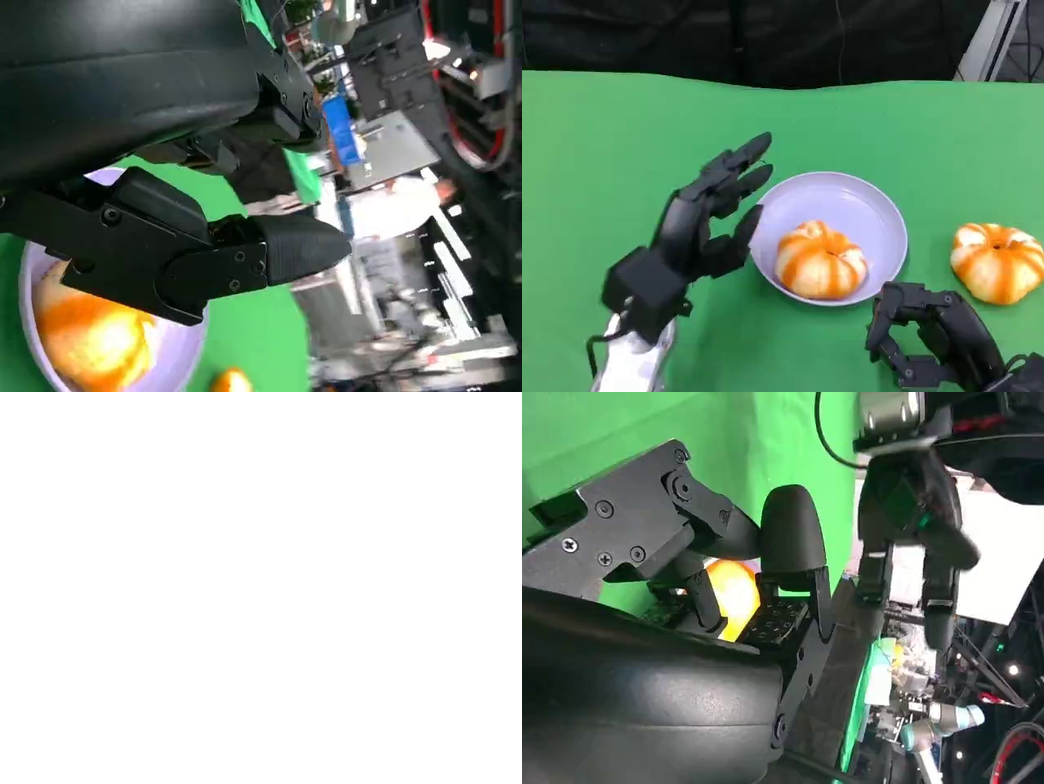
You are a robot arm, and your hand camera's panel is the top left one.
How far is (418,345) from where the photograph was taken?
2.381 metres

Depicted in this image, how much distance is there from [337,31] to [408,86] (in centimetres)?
105.1

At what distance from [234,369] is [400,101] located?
238.1 centimetres

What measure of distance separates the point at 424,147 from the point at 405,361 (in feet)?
5.908

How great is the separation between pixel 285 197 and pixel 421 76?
1746mm

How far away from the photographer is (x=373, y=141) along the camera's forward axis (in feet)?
5.294

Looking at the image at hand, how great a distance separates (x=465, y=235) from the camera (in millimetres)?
5281

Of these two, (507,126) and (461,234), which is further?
(461,234)

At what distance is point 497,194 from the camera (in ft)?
15.778

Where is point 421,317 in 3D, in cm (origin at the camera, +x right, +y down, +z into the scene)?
(106.6, 82.5, 216.8)

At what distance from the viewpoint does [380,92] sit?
7.737 ft

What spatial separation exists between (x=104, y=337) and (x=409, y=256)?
6.073m

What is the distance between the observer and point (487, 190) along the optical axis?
489.6 centimetres

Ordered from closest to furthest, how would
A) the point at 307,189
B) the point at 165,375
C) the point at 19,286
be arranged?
the point at 19,286 < the point at 165,375 < the point at 307,189

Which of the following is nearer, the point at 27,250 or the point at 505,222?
the point at 27,250

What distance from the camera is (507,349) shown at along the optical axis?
216.2 cm

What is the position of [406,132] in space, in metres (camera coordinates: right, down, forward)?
(0.688, -0.316, 1.560)

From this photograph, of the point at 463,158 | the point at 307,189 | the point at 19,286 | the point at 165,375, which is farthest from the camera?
the point at 463,158

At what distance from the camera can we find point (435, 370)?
236.4 cm

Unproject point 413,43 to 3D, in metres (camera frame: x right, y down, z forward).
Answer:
(1.036, -1.081, 2.220)

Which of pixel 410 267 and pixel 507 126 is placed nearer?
pixel 507 126

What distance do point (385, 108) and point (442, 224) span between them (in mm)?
3872

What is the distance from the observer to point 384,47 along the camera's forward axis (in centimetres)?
229.2
